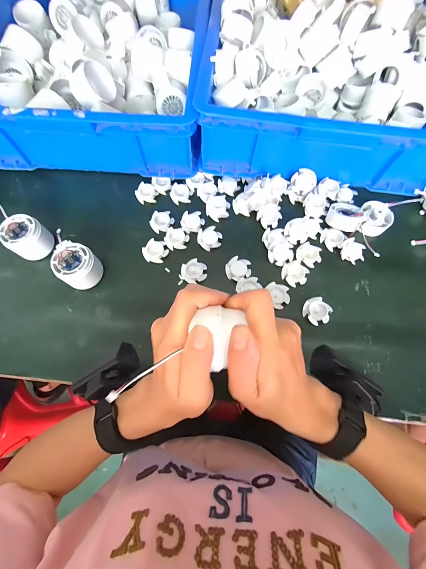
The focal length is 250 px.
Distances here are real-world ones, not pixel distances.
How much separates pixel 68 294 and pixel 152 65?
0.44 meters

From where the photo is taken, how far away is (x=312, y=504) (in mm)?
206

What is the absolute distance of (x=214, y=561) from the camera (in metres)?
0.17

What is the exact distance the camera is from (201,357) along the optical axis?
174mm

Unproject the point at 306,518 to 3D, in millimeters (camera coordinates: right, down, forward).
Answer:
(72, 179, 191)

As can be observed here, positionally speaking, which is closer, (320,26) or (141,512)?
(141,512)

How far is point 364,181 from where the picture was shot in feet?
1.47

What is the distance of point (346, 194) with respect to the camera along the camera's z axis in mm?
449

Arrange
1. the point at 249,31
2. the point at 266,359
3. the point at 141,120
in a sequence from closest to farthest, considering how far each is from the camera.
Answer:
1. the point at 266,359
2. the point at 141,120
3. the point at 249,31

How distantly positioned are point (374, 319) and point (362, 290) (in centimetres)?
4.8

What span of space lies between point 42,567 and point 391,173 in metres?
0.62

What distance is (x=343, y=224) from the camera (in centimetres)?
41.1

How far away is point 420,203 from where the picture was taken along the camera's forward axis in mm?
442

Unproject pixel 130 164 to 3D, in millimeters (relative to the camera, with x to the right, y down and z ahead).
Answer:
(-149, -216, 451)

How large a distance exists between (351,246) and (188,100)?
0.34 meters

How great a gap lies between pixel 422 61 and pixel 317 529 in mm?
626

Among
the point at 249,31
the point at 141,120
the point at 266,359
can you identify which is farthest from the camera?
the point at 249,31

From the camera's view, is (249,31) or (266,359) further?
(249,31)

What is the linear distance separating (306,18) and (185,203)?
33.4 centimetres

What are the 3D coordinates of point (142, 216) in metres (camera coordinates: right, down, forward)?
(-0.126, -0.123, 0.451)

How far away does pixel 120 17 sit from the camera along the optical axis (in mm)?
491

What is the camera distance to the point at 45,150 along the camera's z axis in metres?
0.44
